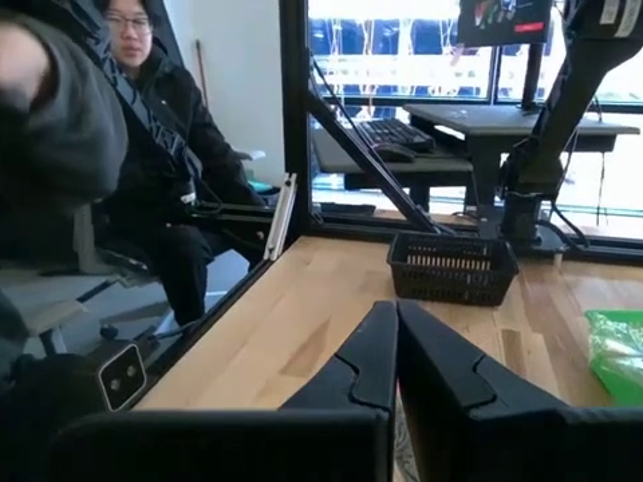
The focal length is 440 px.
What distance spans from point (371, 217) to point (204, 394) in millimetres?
453

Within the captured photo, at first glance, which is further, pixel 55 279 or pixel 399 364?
pixel 55 279

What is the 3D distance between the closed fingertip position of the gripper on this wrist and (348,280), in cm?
48.8

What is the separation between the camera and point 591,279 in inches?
22.56

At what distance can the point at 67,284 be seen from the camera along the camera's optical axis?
7.944 ft

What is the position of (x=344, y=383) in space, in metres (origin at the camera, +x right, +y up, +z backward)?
(0.004, -0.021, -0.064)

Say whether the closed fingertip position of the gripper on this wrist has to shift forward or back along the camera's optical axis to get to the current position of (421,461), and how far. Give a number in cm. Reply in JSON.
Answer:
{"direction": "back", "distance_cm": 2.9}

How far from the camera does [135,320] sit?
2.033m

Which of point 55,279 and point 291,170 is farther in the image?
point 55,279

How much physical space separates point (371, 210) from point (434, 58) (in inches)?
104.99

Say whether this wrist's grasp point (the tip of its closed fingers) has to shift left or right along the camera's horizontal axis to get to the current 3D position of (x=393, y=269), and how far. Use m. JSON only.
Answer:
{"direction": "right", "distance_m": 0.069}

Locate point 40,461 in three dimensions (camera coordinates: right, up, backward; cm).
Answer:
(-19.8, -15.6, -32.2)

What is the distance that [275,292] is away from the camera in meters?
0.565

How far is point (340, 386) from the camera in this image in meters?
0.063

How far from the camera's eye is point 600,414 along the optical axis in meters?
0.033

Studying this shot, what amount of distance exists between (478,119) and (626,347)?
2.756 feet

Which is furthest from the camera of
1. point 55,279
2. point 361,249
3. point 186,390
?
point 55,279

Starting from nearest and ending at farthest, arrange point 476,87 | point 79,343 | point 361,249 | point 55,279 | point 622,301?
point 622,301 < point 361,249 < point 79,343 < point 55,279 < point 476,87

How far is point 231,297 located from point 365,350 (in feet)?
1.616

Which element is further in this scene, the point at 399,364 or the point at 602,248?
the point at 602,248

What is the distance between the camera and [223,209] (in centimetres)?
81.4

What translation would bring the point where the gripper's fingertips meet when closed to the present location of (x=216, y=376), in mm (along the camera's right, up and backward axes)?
(-116, -107, -302)

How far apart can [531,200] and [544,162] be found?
0.075 m

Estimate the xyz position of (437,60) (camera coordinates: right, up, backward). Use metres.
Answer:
(0.834, 1.292, -3.039)

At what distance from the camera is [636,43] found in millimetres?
380

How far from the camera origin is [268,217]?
77.2 centimetres
